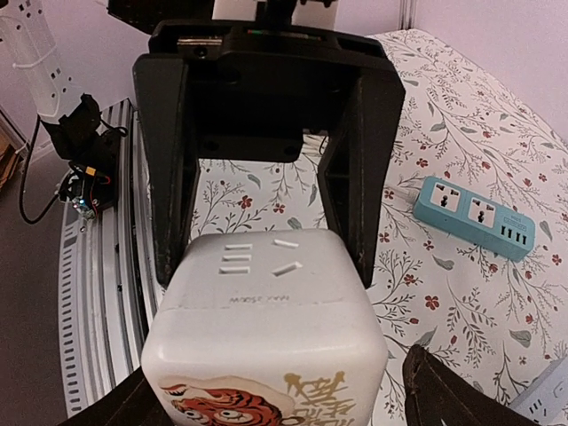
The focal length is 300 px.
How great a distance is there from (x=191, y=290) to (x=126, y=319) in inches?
12.47

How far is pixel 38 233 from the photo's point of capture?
1.341 feet

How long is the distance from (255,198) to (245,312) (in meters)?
0.331

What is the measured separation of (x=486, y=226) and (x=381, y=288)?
5.66 inches

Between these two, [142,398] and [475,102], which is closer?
[142,398]

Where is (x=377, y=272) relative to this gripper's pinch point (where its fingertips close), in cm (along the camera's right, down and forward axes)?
(9.9, 1.4, 22.3)

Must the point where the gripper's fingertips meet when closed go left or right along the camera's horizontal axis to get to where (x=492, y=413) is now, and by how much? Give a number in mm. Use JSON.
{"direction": "right", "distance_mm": 47}

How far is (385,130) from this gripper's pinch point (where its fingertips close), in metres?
0.088

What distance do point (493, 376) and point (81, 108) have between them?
0.611 m

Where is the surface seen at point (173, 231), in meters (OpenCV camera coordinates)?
(-0.034, 0.006, 0.088)

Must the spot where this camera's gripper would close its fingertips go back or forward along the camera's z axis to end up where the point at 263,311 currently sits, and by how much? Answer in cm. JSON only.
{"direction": "back", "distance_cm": 2.9}

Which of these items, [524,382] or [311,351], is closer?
[311,351]

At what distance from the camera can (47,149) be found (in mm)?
542

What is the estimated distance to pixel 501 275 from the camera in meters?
0.288

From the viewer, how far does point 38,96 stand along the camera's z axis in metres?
0.285

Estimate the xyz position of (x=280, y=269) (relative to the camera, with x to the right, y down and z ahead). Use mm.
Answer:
(-1, 15, 80)

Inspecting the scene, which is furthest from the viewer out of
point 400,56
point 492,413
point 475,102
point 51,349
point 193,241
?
point 400,56

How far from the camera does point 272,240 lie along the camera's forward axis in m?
0.094

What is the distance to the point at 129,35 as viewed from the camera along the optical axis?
490mm

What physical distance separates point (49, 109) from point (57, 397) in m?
0.377

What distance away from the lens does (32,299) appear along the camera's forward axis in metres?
0.338

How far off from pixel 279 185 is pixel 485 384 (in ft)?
1.136

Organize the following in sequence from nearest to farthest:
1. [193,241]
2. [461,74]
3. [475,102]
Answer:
[193,241] → [475,102] → [461,74]

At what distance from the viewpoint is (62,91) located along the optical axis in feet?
1.006

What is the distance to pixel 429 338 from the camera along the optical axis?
0.875 feet

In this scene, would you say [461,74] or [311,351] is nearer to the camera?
[311,351]

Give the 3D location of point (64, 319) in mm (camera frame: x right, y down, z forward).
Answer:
(-300, 148, 317)
